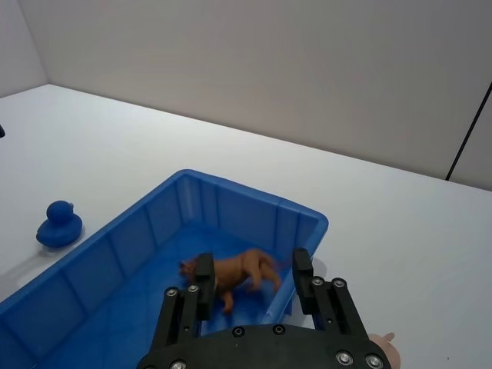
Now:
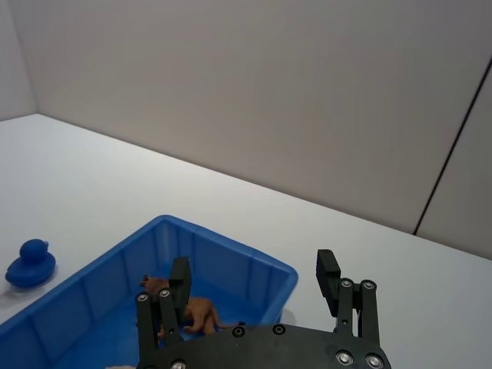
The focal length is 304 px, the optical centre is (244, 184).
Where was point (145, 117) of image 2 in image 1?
[156, 76]
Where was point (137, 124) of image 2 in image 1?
[149, 86]
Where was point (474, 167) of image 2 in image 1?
out of view
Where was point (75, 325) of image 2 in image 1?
[107, 278]
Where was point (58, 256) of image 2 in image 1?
[84, 217]
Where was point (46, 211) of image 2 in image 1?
[68, 177]
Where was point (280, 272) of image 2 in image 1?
[308, 218]
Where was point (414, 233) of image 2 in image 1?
[447, 178]
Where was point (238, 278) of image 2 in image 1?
[264, 228]
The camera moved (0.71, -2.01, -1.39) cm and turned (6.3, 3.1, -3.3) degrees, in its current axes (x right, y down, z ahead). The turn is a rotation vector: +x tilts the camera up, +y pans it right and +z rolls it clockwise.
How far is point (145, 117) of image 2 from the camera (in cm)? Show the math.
In image 1: (156, 76)
Lens distortion: small
Without the rotation = (156, 76) rotated by (-6.3, -3.1, 3.3) degrees = (146, 106)
Disparity in y = 106 − 117 = -11 px
Pixels from centre = 106 − 184 = -78 px
Depth = (focal length × move down − pixels from centre × move ahead) / disparity = (304 × (-2.01) − (-78) × (-1.39)) / (-11) = (-611.04 − 108.42) / (-11) = -719.46 / (-11) = 65.4 cm
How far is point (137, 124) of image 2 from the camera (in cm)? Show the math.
In image 1: (149, 86)
Lens distortion: small
Without the rotation = (149, 86) rotated by (-6.3, -3.1, 3.3) degrees = (139, 115)
Disparity in y = 115 − 124 = -9 px, too small to triangulate
Depth by eye ≈ 67.6 cm
